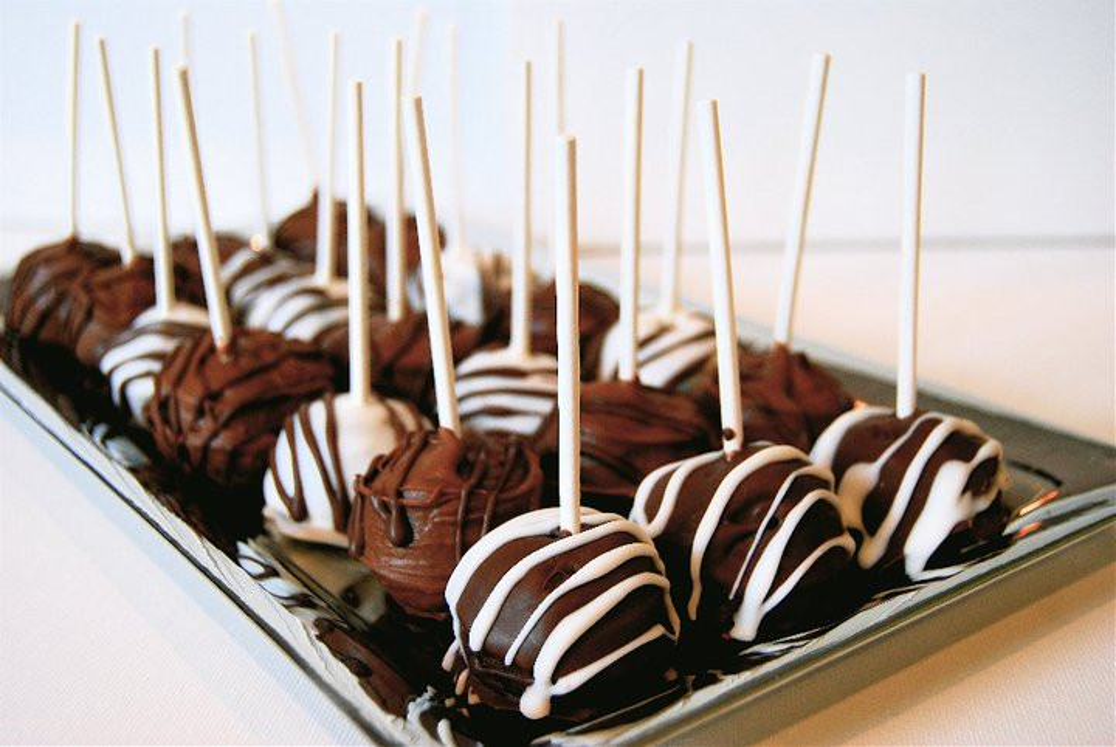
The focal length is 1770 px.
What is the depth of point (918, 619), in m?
0.349
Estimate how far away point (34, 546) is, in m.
0.410
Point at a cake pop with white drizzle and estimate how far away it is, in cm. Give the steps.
Position in the image: (560, 574)
Endpoints: (560, 718), (574, 141)
Span in pixels = √((574 - 560)² + (718 - 141)²) = 577 px
Real span ≈ 10.9 cm
Depth = focal length · real span / span in pixels = 1770 · 10.9 / 577 = 33.4 cm
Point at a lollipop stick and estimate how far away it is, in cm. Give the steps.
Position in the image: (568, 337)
Endpoints: (564, 135), (571, 532)
Span in pixels = √((571 - 564)² + (532 - 135)²) = 397 px
Real span ≈ 7.5 cm
Depth = focal length · real span / span in pixels = 1770 · 7.5 / 397 = 33.4 cm
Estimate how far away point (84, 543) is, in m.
0.412
